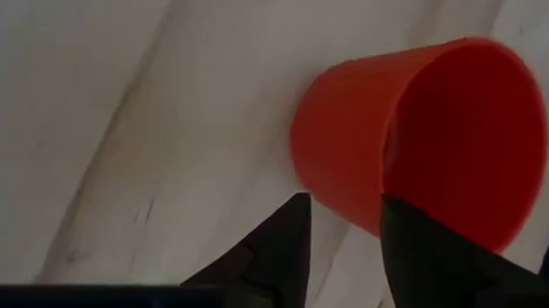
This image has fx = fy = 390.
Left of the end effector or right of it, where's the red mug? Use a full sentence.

Compared with the jaws, the red mug is off to the right.

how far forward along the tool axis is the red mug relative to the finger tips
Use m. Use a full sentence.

Looking down the gripper's axis, the fingertips are behind the red mug by 0.105 meters.

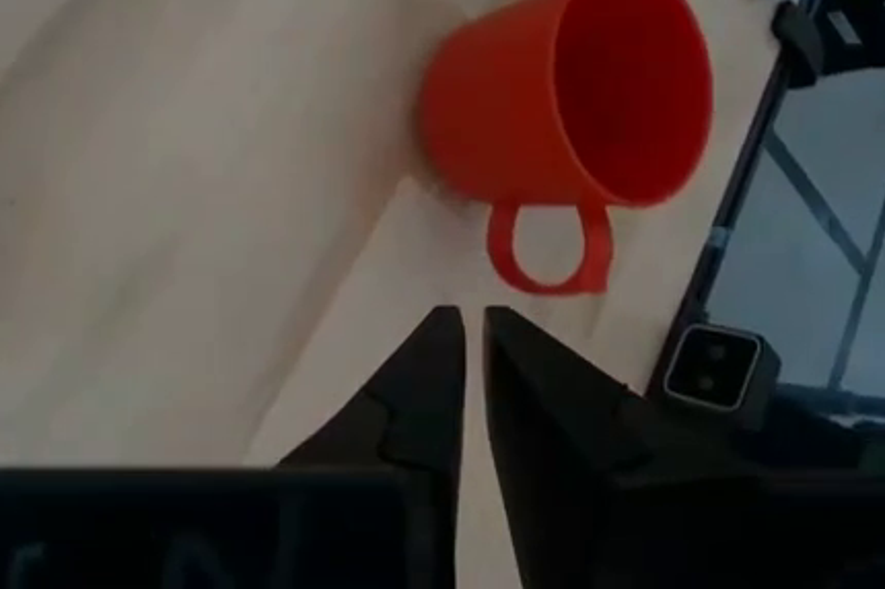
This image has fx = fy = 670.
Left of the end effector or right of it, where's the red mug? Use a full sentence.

Compared with the jaws, the red mug is off to the right.

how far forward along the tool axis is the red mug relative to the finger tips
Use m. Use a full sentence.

Looking down the gripper's axis, the fingertips are behind the red mug by 0.189 meters.

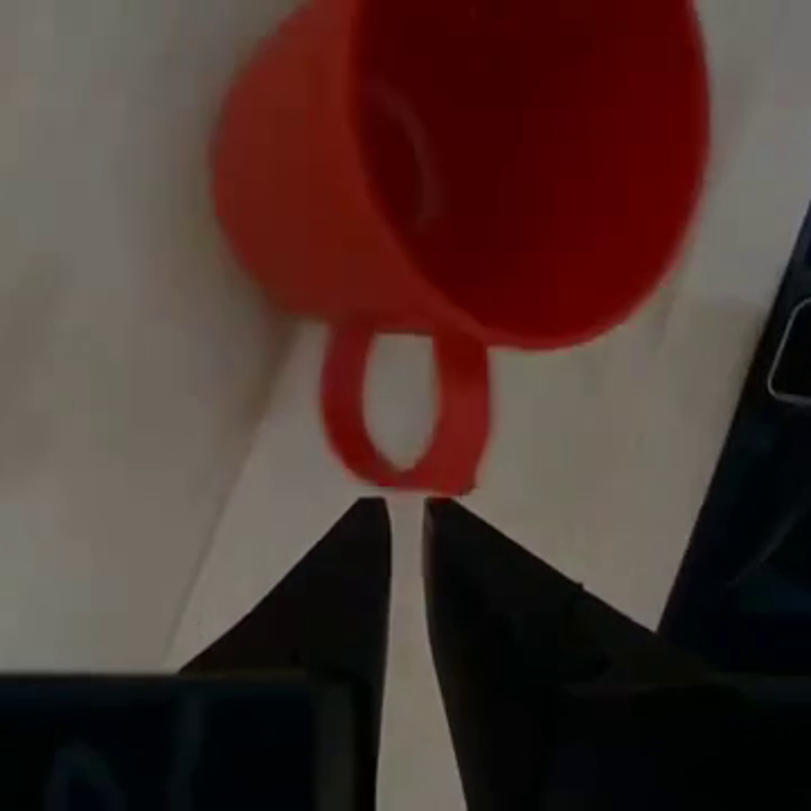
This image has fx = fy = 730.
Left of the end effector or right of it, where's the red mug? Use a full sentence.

Compared with the jaws, the red mug is off to the right.

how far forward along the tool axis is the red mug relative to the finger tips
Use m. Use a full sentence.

Looking down the gripper's axis, the fingertips are behind the red mug by 0.110 meters.

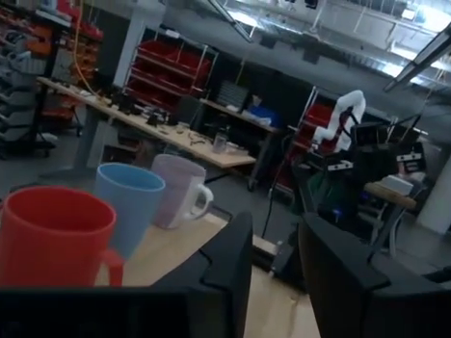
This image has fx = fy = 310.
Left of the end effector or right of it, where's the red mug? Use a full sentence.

Compared with the jaws, the red mug is off to the left.

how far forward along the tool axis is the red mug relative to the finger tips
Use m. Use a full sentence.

Looking down the gripper's axis, the fingertips are behind the red mug by 0.109 meters.

